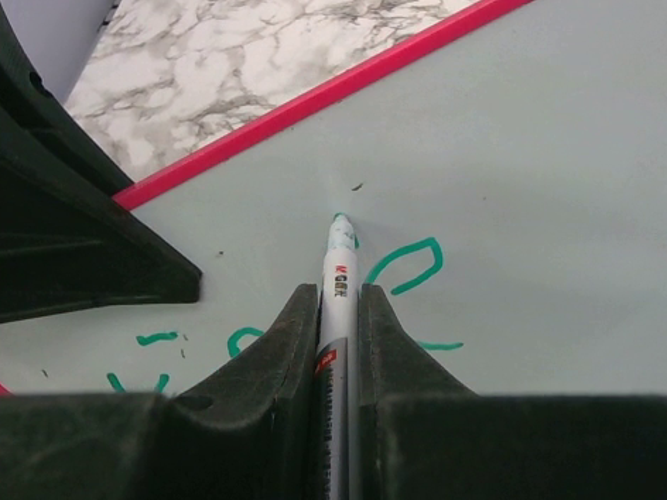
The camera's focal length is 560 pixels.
Pixel x=355, y=206 sits 0.180 metres from the camera.
Relative to the camera, pixel x=24, y=75 sits at a depth of 0.172 metres.
The z-distance from the camera to pixel x=65, y=307 is 0.181 metres.
